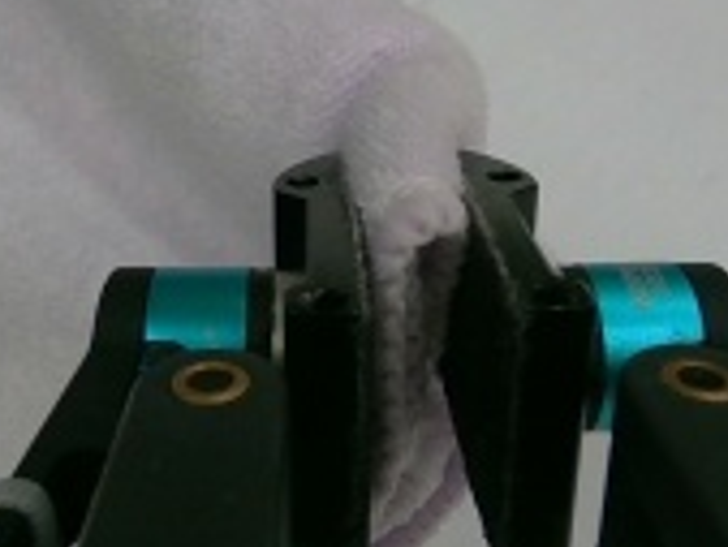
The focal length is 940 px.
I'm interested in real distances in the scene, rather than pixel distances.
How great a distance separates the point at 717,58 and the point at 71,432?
0.19 m

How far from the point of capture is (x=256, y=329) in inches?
3.22

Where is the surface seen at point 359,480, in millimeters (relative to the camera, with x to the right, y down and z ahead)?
(-1, 18, 83)

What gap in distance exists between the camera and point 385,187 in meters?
0.10

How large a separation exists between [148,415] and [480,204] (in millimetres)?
44

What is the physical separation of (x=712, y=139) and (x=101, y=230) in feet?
0.44

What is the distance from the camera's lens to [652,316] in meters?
0.08

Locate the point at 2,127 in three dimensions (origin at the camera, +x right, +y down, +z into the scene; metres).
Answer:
(-0.080, -0.032, 0.199)

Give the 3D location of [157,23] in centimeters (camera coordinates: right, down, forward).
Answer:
(-3.7, -4.5, 16.3)

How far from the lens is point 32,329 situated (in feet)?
0.60

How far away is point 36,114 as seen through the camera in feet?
0.65

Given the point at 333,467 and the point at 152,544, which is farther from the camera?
the point at 333,467

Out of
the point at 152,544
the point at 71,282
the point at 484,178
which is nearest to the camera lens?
the point at 152,544

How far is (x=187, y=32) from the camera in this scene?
159mm

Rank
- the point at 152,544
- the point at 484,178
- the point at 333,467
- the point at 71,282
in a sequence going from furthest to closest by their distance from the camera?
the point at 71,282
the point at 484,178
the point at 333,467
the point at 152,544

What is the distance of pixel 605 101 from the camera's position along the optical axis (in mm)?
217

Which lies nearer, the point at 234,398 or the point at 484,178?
the point at 234,398

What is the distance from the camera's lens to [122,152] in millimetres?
186

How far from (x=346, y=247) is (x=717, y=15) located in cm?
17.5

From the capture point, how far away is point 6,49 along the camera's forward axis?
0.20 m

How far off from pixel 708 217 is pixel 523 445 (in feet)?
0.45

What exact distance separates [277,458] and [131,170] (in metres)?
0.13

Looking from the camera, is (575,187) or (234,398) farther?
(575,187)
